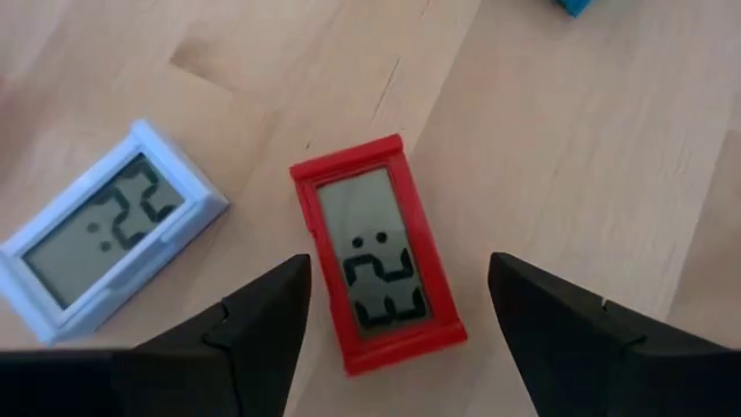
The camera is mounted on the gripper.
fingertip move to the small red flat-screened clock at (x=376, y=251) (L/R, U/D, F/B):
Left 0.8 centimeters, up 0.4 centimeters and forward 0.4 centimeters
